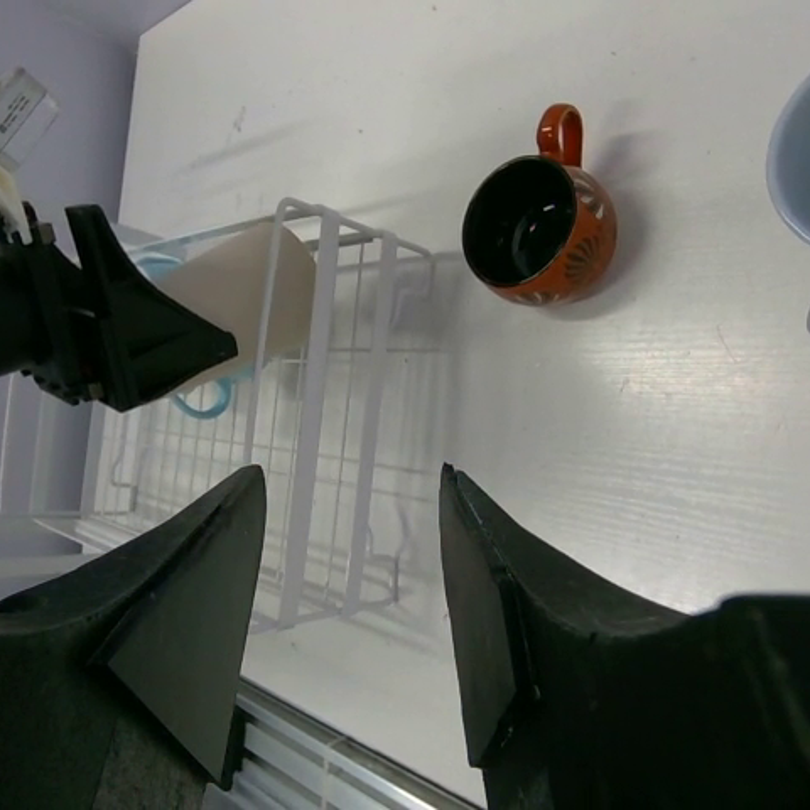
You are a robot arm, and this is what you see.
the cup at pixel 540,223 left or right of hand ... right
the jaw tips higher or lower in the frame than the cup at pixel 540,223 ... lower
